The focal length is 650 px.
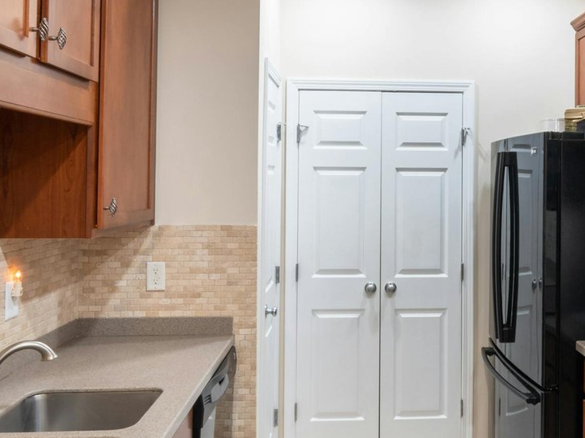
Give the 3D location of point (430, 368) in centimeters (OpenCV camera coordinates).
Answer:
(75, 81, 341)

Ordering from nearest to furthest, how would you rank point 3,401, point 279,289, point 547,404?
point 3,401 < point 547,404 < point 279,289

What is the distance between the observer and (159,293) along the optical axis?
266 cm

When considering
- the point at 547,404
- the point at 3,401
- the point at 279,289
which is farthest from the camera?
the point at 279,289

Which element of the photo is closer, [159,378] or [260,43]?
[159,378]

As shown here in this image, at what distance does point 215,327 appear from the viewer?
2.64 m

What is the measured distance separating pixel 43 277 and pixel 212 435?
0.81 metres

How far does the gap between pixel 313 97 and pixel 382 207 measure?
0.68m

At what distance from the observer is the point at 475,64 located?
135 inches

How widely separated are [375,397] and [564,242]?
148 centimetres

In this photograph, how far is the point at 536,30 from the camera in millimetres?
3407

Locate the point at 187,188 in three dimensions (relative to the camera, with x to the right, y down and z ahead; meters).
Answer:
(-0.40, -0.12, 2.68)

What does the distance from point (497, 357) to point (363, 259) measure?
2.83 feet

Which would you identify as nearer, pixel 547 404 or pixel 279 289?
pixel 547 404

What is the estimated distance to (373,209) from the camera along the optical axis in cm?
343

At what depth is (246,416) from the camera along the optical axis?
2.64 metres

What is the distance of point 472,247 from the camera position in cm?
338

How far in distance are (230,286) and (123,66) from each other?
895 mm

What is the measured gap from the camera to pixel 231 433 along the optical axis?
2631mm

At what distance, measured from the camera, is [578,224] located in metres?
2.41

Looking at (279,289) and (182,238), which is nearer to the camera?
(182,238)

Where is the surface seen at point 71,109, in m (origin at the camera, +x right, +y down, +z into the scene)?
(-0.62, -0.31, 2.01)

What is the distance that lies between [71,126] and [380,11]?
191 centimetres
